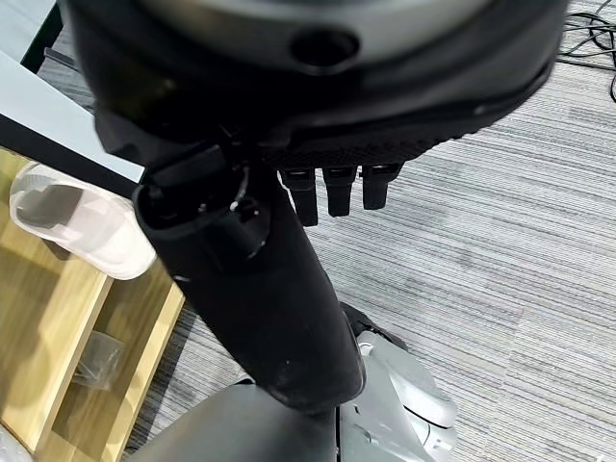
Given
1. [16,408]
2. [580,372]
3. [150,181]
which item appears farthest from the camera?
[580,372]

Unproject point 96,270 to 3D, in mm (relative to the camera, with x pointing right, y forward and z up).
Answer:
(-271, 378, -41)

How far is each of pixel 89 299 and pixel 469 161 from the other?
69.0 centimetres

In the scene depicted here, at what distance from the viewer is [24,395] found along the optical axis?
1.169 feet

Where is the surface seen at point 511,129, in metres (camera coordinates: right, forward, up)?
(0.414, 0.596, 0.223)

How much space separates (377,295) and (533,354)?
0.910ft

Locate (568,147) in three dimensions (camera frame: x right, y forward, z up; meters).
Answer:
(0.504, 0.565, 0.176)

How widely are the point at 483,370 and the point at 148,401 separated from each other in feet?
2.205

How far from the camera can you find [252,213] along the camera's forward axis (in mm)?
67

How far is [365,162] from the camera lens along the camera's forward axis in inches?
2.92

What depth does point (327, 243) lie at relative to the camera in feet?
2.050

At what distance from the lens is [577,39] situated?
0.595m

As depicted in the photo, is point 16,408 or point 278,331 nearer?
point 278,331

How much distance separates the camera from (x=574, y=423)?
18.57 inches

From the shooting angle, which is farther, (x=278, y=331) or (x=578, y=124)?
(x=578, y=124)

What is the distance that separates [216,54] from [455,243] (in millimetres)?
609

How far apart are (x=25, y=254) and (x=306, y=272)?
20.15 inches

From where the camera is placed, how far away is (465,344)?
1.743ft

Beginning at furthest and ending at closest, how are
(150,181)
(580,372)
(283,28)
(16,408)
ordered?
(580,372), (16,408), (150,181), (283,28)

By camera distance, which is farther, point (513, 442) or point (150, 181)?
point (513, 442)

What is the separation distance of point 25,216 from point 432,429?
54.9 cm

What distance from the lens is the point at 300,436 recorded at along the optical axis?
0.326ft

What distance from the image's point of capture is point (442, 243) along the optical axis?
1.895 feet
